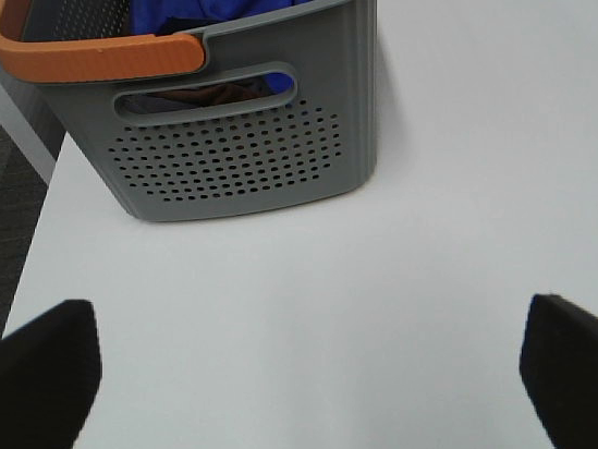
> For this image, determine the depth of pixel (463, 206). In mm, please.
Approx. 439 millimeters
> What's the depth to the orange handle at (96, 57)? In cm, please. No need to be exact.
Approx. 31 centimeters
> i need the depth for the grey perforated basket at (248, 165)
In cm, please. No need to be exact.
Approx. 41 centimeters
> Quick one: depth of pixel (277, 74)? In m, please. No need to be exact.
Approx. 0.36 meters
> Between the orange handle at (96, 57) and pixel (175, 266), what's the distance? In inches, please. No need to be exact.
Approx. 7 inches
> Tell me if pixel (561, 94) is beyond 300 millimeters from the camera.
Yep
